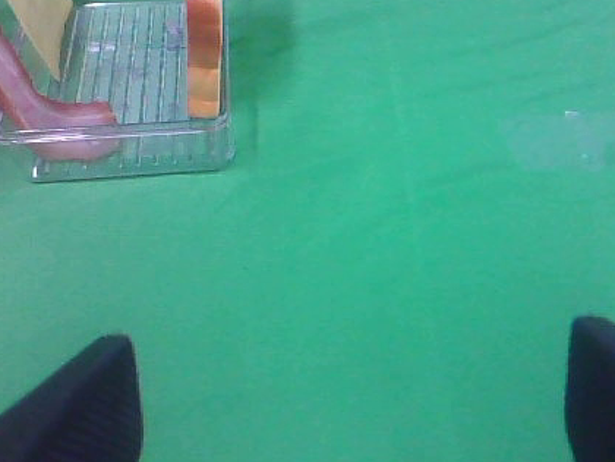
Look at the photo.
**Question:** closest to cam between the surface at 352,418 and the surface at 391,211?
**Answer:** The surface at 352,418

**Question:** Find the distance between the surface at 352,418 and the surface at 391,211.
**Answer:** 12.9 cm

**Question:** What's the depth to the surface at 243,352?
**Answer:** 38.5 cm

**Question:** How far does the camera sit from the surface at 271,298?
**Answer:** 40.3 cm

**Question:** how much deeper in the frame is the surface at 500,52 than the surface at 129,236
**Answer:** 9.0 cm

